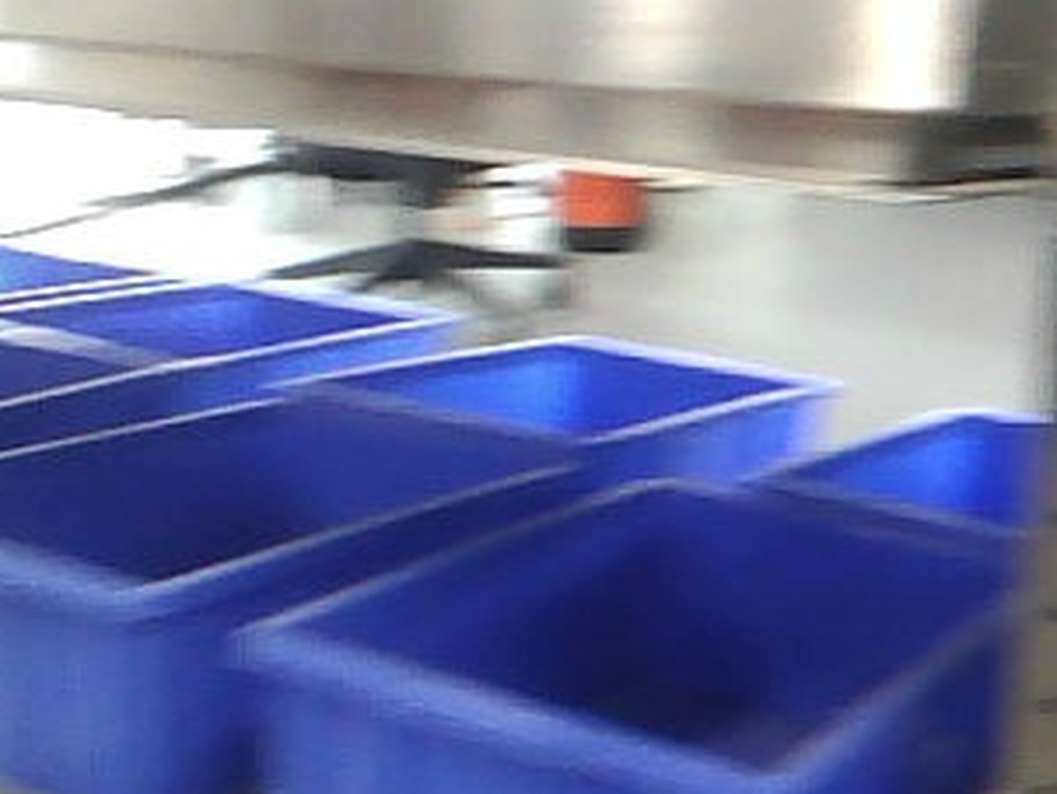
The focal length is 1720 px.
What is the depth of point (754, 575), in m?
1.388
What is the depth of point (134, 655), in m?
1.135
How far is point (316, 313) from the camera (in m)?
2.281
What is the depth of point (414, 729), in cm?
101.1
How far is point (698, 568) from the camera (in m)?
1.373
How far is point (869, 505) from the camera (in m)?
1.343
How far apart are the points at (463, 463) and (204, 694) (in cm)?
47.2
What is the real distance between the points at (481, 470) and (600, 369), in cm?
44.3
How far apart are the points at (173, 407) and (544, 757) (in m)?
0.808
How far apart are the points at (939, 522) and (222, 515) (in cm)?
62.1
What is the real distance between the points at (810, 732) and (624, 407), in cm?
73.0
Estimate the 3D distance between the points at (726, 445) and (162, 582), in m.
0.601
